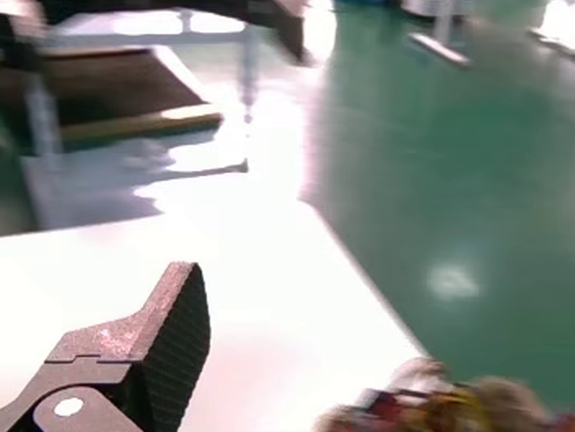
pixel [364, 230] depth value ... 2.22 m.
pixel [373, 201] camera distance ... 2.38 m.
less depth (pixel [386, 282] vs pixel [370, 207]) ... Pixel [386, 282].
